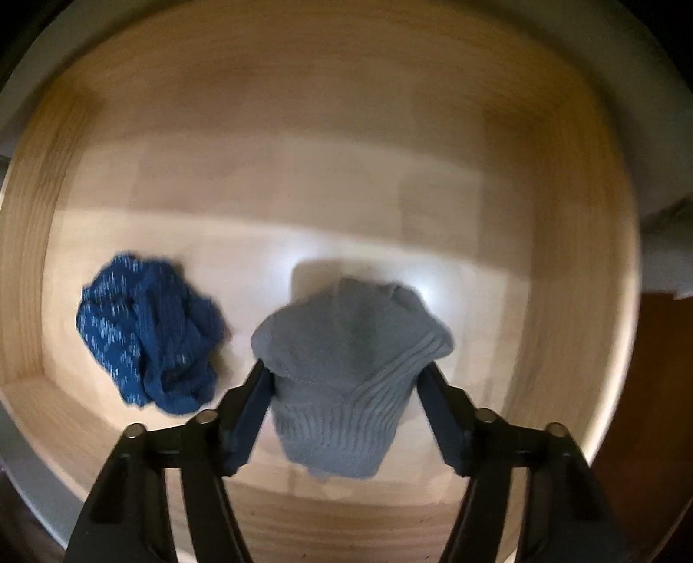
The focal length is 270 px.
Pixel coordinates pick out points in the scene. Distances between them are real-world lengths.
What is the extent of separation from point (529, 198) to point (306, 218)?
127mm

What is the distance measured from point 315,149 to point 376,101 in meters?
0.045

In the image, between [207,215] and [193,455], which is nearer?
[193,455]

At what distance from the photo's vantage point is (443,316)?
12.4 cm

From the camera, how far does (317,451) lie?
10.2 centimetres

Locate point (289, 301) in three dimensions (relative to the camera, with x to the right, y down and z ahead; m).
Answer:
(-0.027, 0.009, 0.122)

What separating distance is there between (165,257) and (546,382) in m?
0.204

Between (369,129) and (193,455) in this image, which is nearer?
(193,455)

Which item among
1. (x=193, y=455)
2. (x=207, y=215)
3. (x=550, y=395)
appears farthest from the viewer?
(x=207, y=215)

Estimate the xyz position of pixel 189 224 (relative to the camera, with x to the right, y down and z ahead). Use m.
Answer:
(-0.081, -0.031, 0.119)

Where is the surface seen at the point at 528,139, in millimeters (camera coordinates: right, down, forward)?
(115, -93, 122)

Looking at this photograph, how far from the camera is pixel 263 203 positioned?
12.0 centimetres

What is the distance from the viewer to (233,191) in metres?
0.119

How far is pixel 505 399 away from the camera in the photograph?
0.122 metres

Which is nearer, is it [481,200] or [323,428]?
[323,428]

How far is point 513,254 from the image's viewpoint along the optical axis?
12.4 centimetres

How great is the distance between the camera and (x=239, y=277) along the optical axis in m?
0.121

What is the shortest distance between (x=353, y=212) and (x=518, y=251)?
9.3cm

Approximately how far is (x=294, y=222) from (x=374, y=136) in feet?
0.197

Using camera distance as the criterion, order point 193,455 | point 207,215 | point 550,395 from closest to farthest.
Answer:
point 193,455 < point 550,395 < point 207,215

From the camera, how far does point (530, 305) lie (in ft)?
0.394

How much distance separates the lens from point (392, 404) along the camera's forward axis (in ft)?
0.312

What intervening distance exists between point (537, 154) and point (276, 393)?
19.2 cm
